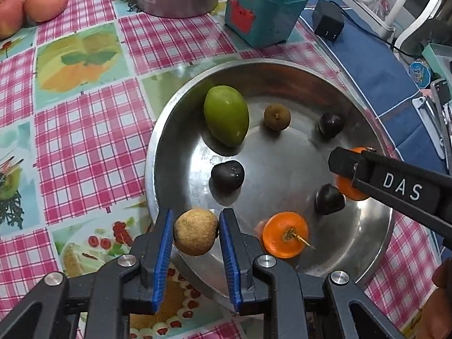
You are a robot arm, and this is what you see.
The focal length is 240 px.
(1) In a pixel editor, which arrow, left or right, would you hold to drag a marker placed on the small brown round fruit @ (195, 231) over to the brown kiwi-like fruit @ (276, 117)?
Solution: Right.
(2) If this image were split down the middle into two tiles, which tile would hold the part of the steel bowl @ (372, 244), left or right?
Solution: Right.
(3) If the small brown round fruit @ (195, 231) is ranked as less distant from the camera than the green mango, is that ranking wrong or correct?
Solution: Correct.
